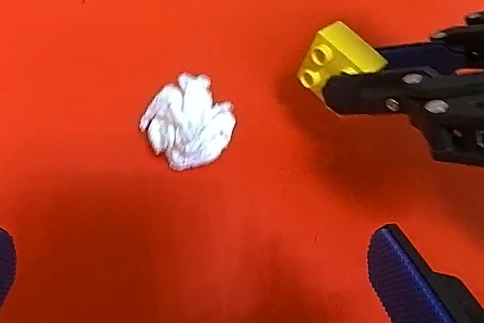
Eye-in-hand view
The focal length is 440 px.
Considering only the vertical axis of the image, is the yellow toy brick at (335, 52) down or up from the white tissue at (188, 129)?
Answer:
up
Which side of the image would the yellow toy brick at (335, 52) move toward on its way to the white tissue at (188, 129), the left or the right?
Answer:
left
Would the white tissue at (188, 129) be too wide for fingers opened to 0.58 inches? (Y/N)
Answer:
Y
